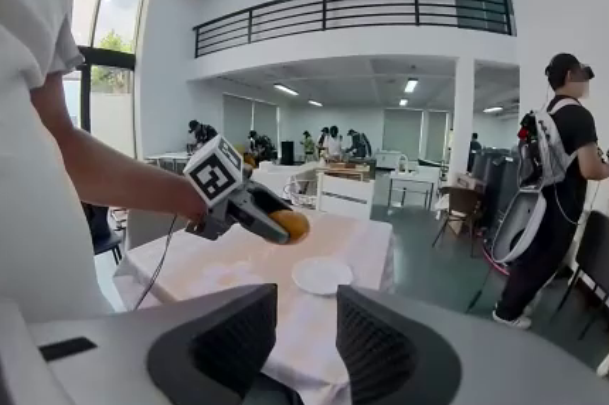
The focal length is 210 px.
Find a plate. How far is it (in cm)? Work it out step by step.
Pixel: (323, 276)
Endpoints: (292, 276), (353, 276)
Size in pixels = 353 - 292 = 61 px
True size ~ 15.5 cm
Distance = focal length * true size / size in pixels = 210 * 15.5 / 61 = 53.4 cm
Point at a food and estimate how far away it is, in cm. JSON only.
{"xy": [292, 225], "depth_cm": 35.9}
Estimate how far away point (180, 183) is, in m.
0.316
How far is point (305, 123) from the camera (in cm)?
644.7
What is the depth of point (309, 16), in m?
3.273
